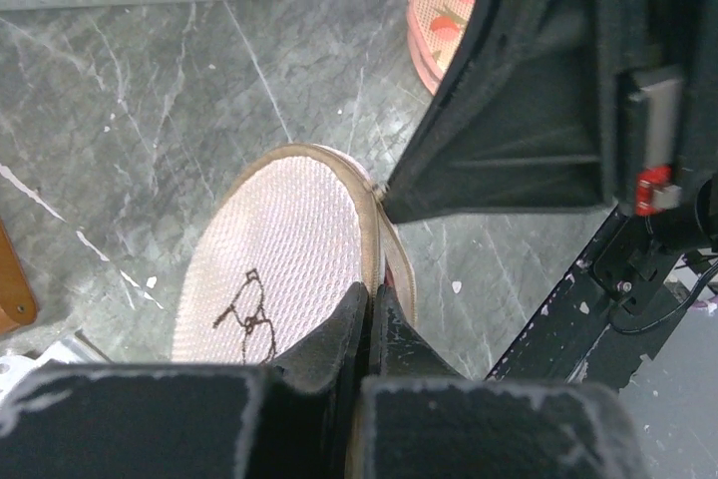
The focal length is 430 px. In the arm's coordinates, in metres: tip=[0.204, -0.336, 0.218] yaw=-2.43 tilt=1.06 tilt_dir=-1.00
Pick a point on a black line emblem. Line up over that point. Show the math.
Black line emblem: pixel (243, 321)
Going straight down, the gripper lands at: (324, 300)
Error right in the image ≈ -0.048 m
Error up in the image ≈ -0.013 m
Image right, in the arm's axes = (cos(yaw), sin(yaw)) = (cos(-2.43), sin(-2.43)) = (-0.757, -0.653)
Image up, in the arm's axes = (-sin(yaw), cos(yaw)) = (0.653, -0.757)
Move = error right × image right + error up × image up = -0.048 × (-0.757, -0.653) + (-0.013) × (0.653, -0.757) = (0.028, 0.041) m
New position = tip + move = (0.204, -0.336) + (0.028, 0.041) = (0.232, -0.295) m
Length of the move = √(0.028² + 0.041²) = 0.050 m
Lined up before the move (within 0.02 m)? 0.050 ≥ 0.02, so no
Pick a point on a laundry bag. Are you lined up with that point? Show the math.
Laundry bag: pixel (292, 230)
Going straight down, the gripper lands at: (324, 300)
Error right in the image ≈ -0.029 m
Error up in the image ≈ 0.028 m
Image right, in the arm's axes = (cos(yaw), sin(yaw)) = (cos(-2.43), sin(-2.43)) = (-0.757, -0.653)
Image up, in the arm's axes = (-sin(yaw), cos(yaw)) = (0.653, -0.757)
Move = error right × image right + error up × image up = -0.029 × (-0.757, -0.653) + 0.028 × (0.653, -0.757) = (0.040, -0.002) m
New position = tip + move = (0.204, -0.336) + (0.040, -0.002) = (0.244, -0.338) m
Length of the move = √(0.040² + (-0.002)²) = 0.040 m
Lined up (within 0.02 m)? 0.040 ≥ 0.02, so no
